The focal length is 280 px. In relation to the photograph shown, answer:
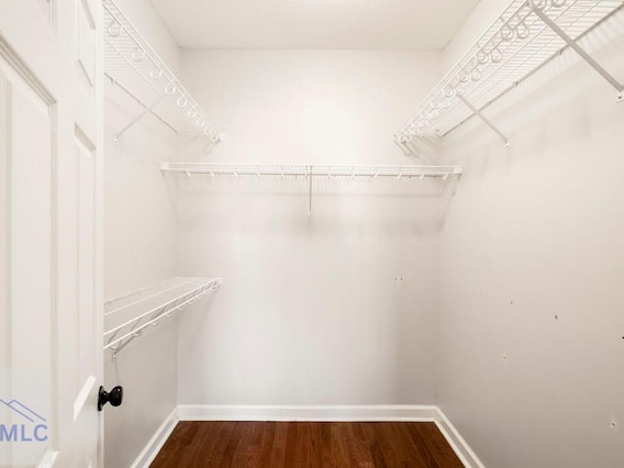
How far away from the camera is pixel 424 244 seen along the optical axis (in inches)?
81.2

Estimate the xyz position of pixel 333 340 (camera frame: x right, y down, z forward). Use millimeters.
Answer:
(152, 761, 2032)

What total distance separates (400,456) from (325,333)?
2.68ft

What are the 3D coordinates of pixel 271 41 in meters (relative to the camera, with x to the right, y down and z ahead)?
(-0.28, -1.32, 1.93)

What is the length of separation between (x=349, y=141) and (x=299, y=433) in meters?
2.02

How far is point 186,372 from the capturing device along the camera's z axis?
1.99m

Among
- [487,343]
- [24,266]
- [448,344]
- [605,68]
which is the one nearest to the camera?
[24,266]

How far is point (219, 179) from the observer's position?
199cm

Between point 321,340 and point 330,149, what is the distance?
53.7 inches

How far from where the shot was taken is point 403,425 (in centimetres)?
197

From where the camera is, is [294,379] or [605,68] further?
[294,379]

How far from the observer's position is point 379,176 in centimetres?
202

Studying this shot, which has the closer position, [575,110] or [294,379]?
[575,110]

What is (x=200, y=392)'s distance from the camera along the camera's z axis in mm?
1992

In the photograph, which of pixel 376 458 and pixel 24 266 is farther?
pixel 376 458

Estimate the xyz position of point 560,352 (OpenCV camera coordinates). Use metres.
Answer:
(0.93, 0.44, 1.08)

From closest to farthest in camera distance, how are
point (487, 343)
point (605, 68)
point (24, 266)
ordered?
point (24, 266) → point (605, 68) → point (487, 343)

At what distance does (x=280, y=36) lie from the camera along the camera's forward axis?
1.89 meters

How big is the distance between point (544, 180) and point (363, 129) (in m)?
1.18

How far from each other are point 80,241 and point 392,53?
2.21 metres

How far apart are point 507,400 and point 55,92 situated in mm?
1957

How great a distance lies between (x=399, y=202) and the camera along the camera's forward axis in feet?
6.70

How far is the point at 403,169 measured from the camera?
77.1 inches
